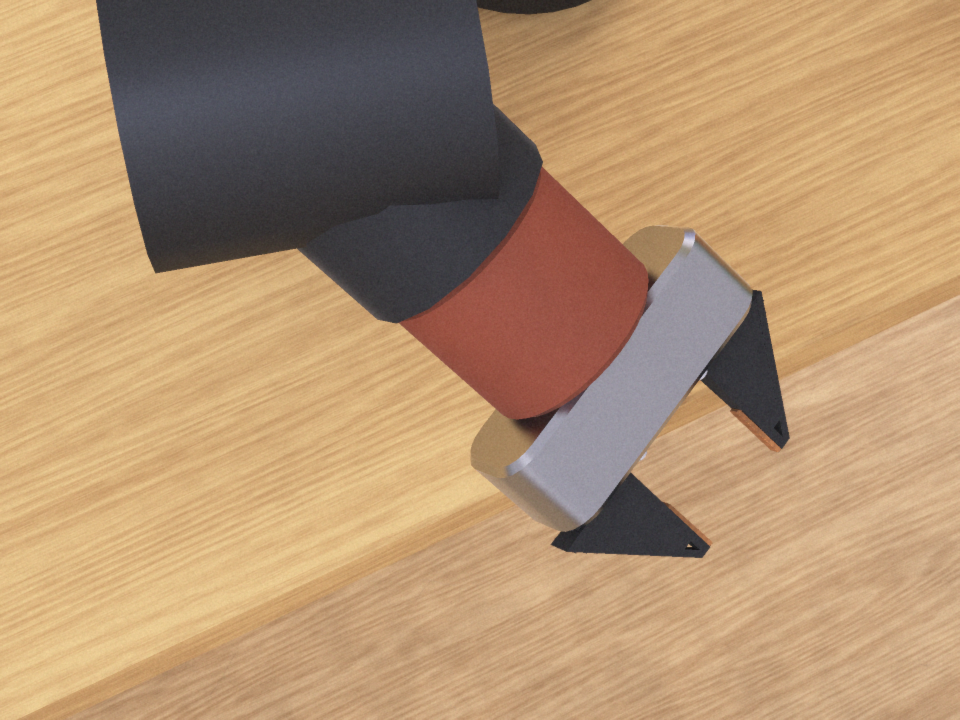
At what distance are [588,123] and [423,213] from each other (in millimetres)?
296

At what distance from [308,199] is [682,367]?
14.3 centimetres

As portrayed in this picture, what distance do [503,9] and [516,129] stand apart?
0.279 m

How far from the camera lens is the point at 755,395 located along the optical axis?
26.06 inches

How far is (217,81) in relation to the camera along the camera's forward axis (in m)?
0.540

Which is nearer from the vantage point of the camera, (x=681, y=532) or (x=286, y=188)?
(x=286, y=188)

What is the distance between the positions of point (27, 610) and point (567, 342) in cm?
28.1

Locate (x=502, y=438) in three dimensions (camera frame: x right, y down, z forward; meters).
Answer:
(0.007, 0.026, 0.631)

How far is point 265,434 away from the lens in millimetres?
792

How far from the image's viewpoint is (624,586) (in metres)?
1.701

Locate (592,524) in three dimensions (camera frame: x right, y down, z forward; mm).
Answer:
(37, 55, 640)

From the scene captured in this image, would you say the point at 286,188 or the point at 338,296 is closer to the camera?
the point at 286,188

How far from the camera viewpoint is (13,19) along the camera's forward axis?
87.4 centimetres

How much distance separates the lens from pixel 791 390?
178.1 cm

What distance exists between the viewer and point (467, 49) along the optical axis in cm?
54.7

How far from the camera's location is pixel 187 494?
780 millimetres

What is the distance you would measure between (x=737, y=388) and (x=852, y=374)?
45.67 inches

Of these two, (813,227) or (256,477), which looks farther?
(813,227)

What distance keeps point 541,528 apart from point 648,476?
110 millimetres

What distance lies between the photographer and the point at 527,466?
0.611m

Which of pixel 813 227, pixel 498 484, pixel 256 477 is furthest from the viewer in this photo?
pixel 813 227

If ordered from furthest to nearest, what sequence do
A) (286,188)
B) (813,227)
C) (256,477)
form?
(813,227) → (256,477) → (286,188)

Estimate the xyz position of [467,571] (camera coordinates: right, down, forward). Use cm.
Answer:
(-1.1, 18.8, 170.5)
